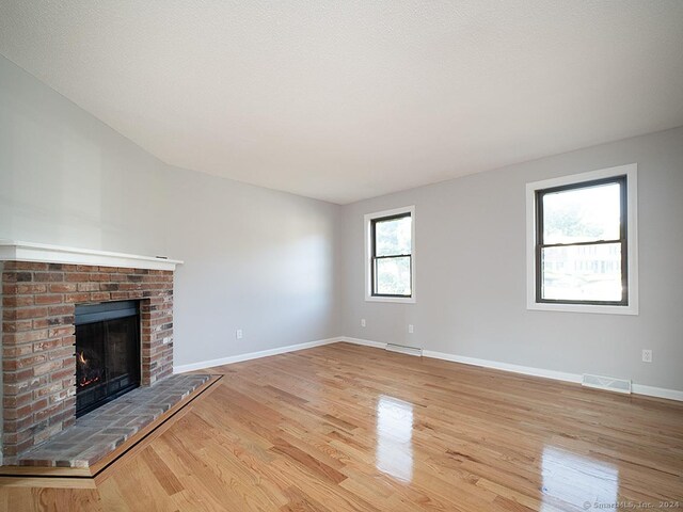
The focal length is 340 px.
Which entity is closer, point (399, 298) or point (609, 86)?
point (609, 86)

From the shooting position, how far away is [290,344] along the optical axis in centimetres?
521

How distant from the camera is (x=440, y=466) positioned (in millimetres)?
1992

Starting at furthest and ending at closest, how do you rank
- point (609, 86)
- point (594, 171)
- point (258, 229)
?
point (258, 229) > point (594, 171) > point (609, 86)

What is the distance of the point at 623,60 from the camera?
2104mm

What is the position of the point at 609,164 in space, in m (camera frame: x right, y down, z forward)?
(2.71, -0.92, 3.41)

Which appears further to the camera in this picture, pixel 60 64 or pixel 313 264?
pixel 313 264

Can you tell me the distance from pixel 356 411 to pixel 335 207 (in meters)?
3.91

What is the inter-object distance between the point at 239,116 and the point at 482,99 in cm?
194

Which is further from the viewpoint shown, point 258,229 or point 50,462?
point 258,229

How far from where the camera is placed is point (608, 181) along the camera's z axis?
137 inches

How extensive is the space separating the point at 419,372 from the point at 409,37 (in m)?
3.38

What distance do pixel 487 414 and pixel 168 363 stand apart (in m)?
3.20

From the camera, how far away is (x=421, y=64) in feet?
7.02

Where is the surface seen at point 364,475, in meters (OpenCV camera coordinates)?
(0.13, 1.24, 1.91)

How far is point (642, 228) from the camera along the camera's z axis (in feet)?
10.6

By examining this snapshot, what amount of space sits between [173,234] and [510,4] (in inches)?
150

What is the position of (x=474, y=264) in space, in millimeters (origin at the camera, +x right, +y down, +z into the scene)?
(1725, 104, 4387)

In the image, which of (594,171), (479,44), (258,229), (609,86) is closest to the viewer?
(479,44)

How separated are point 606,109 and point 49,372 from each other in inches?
179

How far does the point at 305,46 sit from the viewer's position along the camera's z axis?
1.96 metres

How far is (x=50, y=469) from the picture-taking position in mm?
1948

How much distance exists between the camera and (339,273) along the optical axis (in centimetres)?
609
